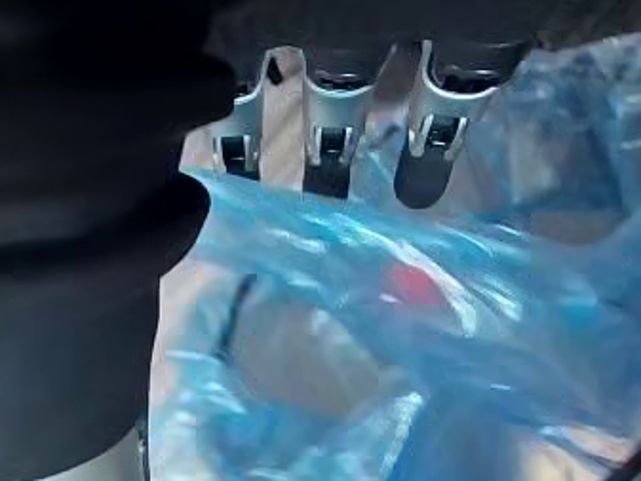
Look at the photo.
What depth does the camera see the surface at (50, 462) at?
Options: 64 millimetres | 105 millimetres
64 millimetres
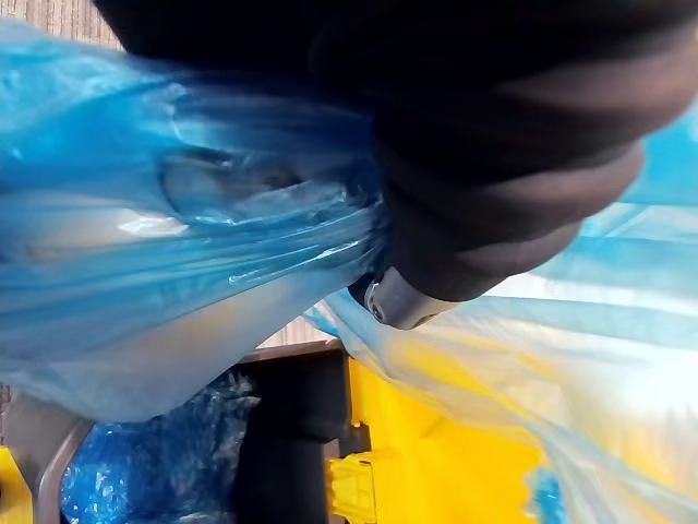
What depth does the camera see the surface at (362, 262) at?
Options: 53 millimetres | 92 millimetres
92 millimetres
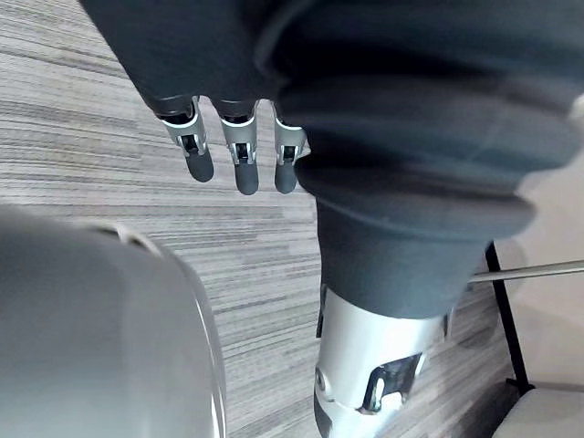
What depth does the camera see the surface at (245, 176) at?
Options: 91 millimetres | 350 millimetres | 179 millimetres | 47 millimetres
179 millimetres
